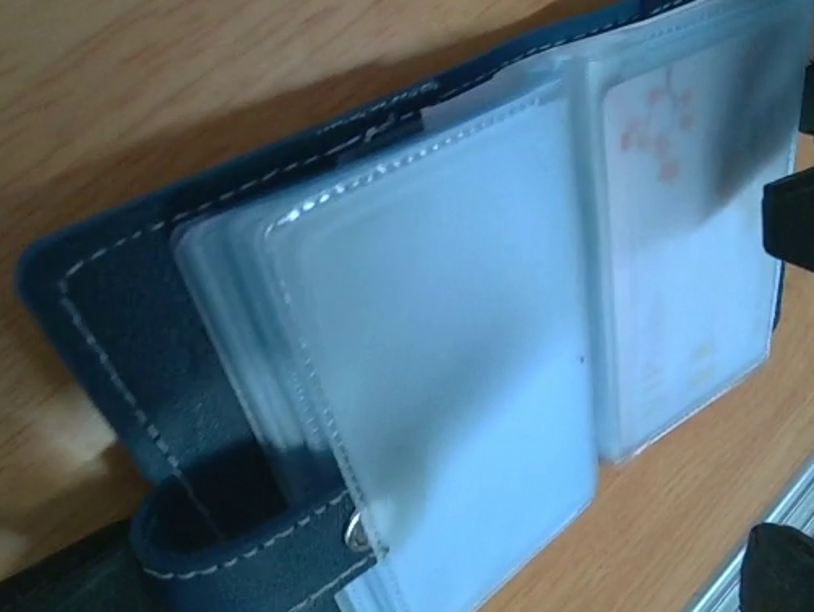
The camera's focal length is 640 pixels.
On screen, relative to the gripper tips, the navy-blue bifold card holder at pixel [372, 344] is higher.
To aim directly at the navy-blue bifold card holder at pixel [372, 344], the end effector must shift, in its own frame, up.
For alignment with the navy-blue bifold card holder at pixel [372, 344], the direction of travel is left.
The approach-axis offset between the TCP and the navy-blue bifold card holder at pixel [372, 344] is 0.3 in.
